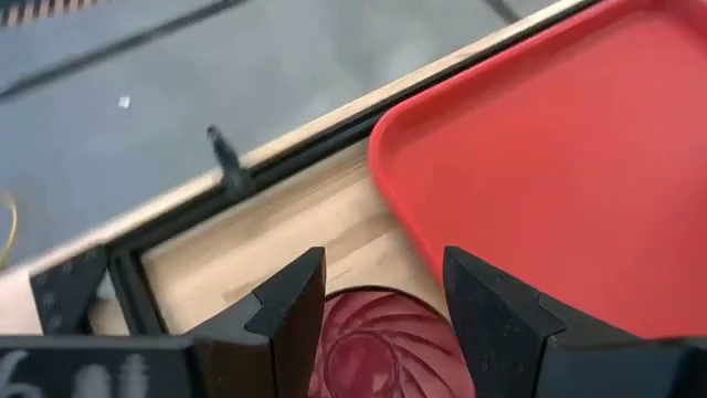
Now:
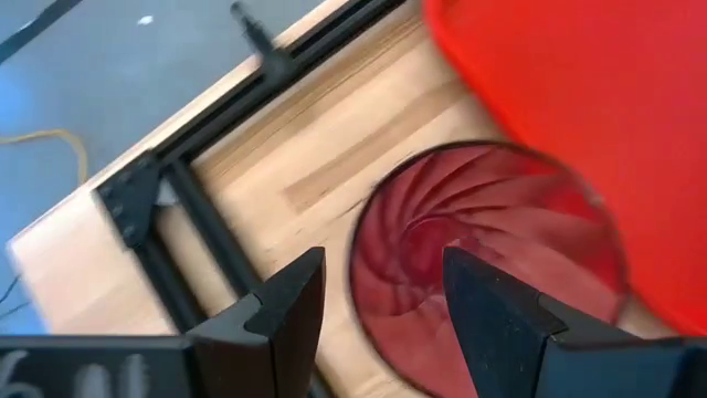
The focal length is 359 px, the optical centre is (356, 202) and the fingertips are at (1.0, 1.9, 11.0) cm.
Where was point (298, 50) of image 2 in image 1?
[260, 170]
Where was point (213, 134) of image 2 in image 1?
[169, 234]
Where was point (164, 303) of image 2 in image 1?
out of view
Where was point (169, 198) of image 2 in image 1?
[109, 293]
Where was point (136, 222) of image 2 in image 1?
[65, 316]
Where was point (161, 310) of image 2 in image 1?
out of view
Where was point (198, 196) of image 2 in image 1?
[139, 292]
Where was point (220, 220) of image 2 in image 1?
[157, 319]
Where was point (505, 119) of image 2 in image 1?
[426, 250]
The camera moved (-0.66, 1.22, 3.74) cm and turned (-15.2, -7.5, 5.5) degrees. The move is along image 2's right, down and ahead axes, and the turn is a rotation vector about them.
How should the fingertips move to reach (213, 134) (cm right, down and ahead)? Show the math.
In image 1: (169, 234)
Lens distortion: small
Without the rotation = (169, 234) rotated by (15.2, 7.5, -5.5) degrees = (224, 154)
Shift in y = 154 - 134 = 20 px
Pixels from centre = 154 - 202 = -48 px
Depth = (focal length * move down - pixels from centre * move ahead) / shift = (359 * 1.22 - (-48) * 3.74) / 20 = (437.98 - (-179.52)) / 20 = 617.5 / 20 = 30.9 cm
Right of the camera = (x - centre x) * depth / focal length = (213 - 356) * 30.9 / 359 = -12.3 cm
Down from the camera = (y - centre y) * depth / focal length = (134 - 202) * 30.9 / 359 = -5.9 cm
Offset = (right, down, depth) - fingertips = (-12.3, -5.9, 30.9) - (1.0, 1.9, 11.0) = (-13.3, -7.8, 19.9) cm
Between the fingers? no
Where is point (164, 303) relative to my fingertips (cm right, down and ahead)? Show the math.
In image 1: out of view, so can't triangulate
Estimated depth: about 28.1 cm
Right of the camera: about -15.2 cm
Down from the camera: about 8.0 cm
Offset = (right, down, depth) - fingertips = (-15.2, 8.0, 28.1) - (1.0, 1.9, 11.0) = (-16.2, 6.1, 17.1) cm
Between the fingers? no
